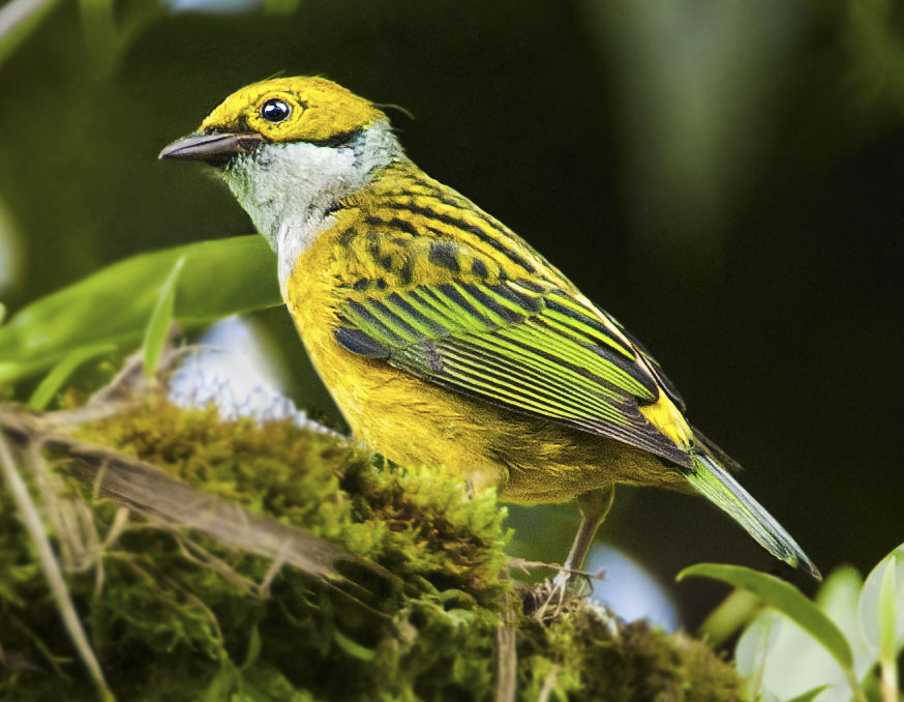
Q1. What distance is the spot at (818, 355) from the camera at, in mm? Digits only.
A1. 266

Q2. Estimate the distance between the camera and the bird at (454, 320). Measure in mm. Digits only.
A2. 231

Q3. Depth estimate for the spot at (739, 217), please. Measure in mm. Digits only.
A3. 268

